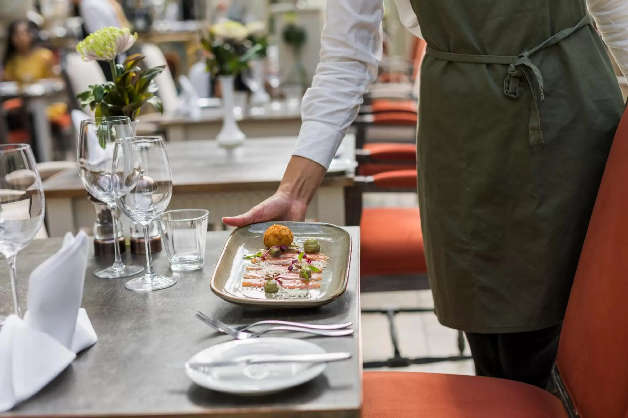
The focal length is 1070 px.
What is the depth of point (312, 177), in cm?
180.1
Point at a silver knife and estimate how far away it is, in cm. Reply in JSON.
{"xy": [272, 360], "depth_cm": 120.3}
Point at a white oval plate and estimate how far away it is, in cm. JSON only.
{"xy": [255, 372], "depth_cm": 120.6}
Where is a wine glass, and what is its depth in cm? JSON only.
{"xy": [101, 176], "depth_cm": 158.6}
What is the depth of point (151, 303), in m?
1.45
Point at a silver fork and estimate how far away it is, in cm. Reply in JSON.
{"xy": [275, 328], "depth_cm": 131.6}
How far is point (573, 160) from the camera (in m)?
1.71
